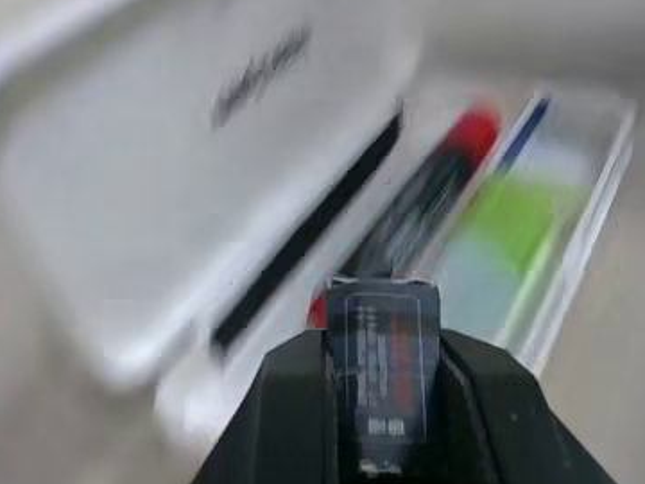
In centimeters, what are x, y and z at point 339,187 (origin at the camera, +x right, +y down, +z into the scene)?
(0.6, -1.9, 25.4)

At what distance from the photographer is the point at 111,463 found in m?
0.194

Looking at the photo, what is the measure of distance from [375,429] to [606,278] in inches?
6.43

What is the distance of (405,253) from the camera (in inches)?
8.88

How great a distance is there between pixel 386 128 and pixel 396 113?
0.013 meters

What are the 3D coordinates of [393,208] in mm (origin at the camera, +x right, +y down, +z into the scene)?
(24, -11, 246)

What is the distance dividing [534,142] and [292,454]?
0.230 m

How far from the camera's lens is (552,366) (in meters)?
0.197

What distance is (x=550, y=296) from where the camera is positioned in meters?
0.215

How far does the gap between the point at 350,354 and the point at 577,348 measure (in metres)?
0.136

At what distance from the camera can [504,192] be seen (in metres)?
0.246

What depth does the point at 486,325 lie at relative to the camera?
0.661 ft

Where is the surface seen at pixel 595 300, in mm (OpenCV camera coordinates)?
(84, 18, 215)

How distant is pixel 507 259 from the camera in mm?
221

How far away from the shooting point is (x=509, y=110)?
0.296 meters

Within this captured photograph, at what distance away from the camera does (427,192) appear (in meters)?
0.249
